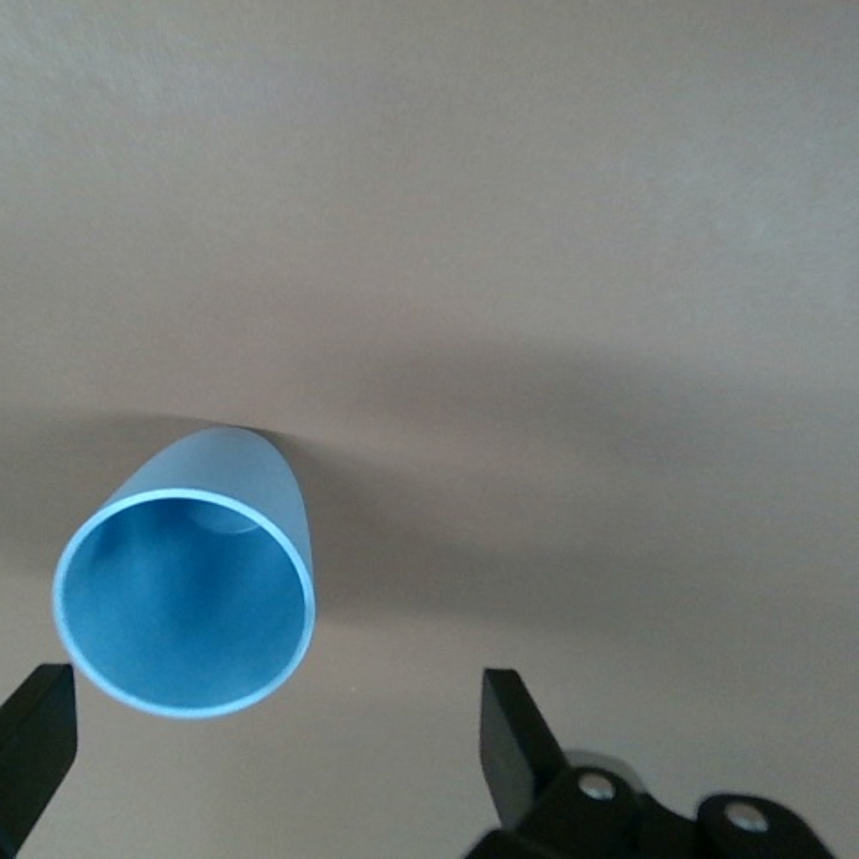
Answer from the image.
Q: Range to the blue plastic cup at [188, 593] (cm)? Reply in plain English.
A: It's about 27.4 centimetres away.
